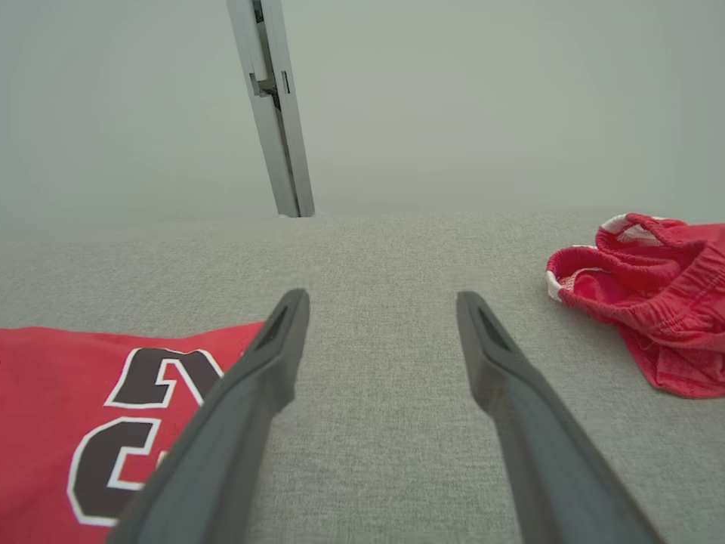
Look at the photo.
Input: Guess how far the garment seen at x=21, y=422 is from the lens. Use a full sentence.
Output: The garment seen at x=21, y=422 has a depth from the camera of 7.0 inches.
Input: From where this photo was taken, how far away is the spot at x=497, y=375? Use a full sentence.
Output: The photo places the spot at x=497, y=375 at a depth of 3.1 inches.
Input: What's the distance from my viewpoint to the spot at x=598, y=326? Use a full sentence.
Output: The range from the camera to the spot at x=598, y=326 is 9.8 inches.
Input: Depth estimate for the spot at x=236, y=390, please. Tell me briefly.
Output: The depth at the spot at x=236, y=390 is 3.0 inches.
